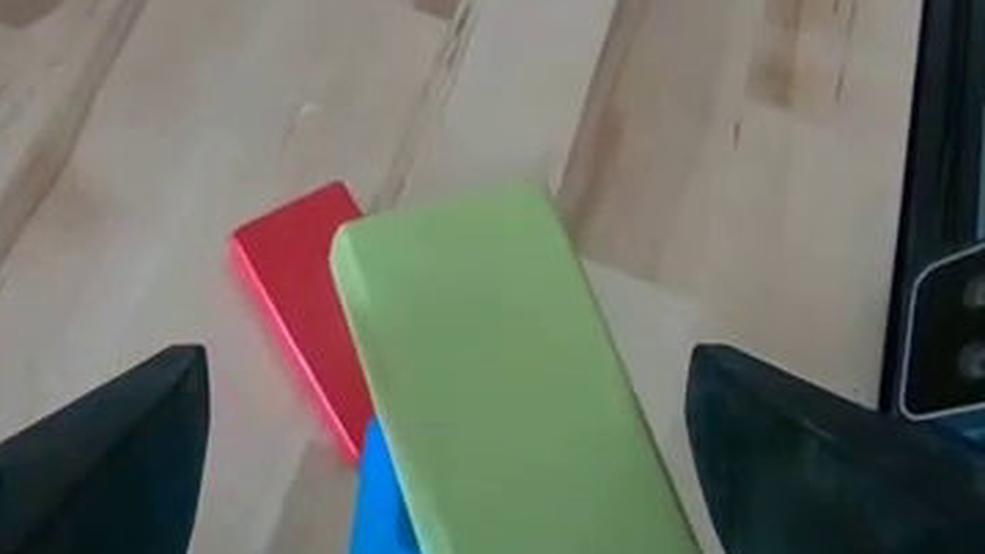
- If I add a logo on one half, which half keeps it off the red block located at 281,242, left or right?
1. left
2. right
- 2.
- From the viewpoint of someone looking back toward the camera, is the red block located at 281,242 on their left or right?
1. left
2. right
- 2.
